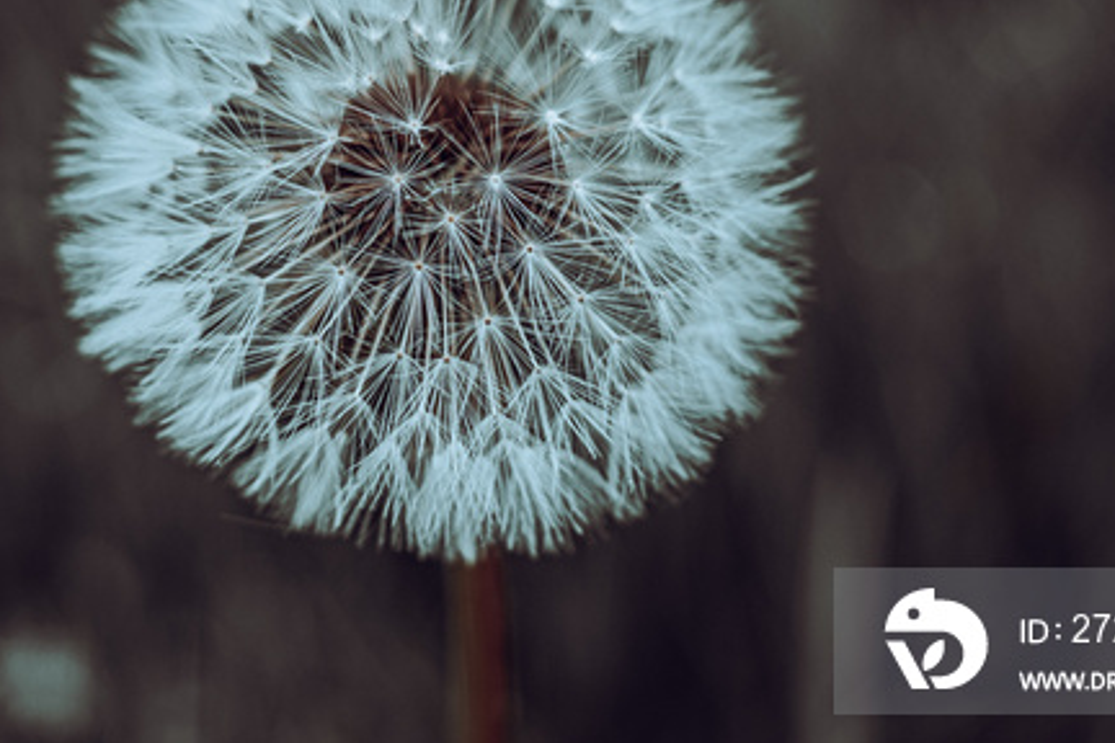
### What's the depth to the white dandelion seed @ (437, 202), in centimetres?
10.9 cm

